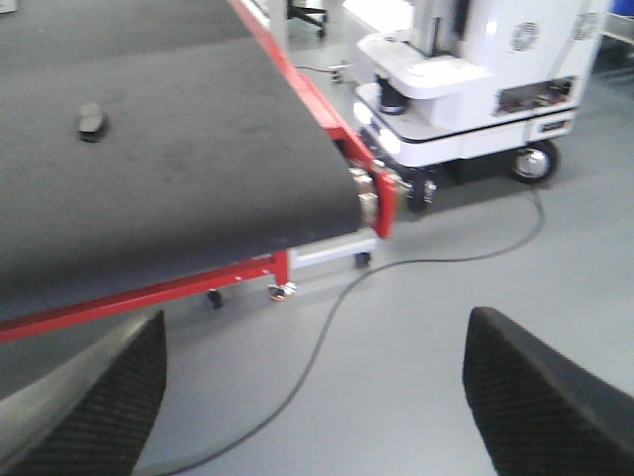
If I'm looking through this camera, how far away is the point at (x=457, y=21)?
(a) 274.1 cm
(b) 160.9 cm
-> (b) 160.9 cm
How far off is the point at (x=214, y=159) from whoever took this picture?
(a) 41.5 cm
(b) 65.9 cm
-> (b) 65.9 cm
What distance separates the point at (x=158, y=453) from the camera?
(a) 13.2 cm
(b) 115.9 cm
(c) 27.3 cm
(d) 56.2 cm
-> (b) 115.9 cm
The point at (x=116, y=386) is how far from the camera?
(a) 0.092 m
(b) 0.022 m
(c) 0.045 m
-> (a) 0.092 m
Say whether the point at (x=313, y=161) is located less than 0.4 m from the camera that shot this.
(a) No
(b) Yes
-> (a) No
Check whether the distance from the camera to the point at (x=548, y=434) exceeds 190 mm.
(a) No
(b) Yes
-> (a) No
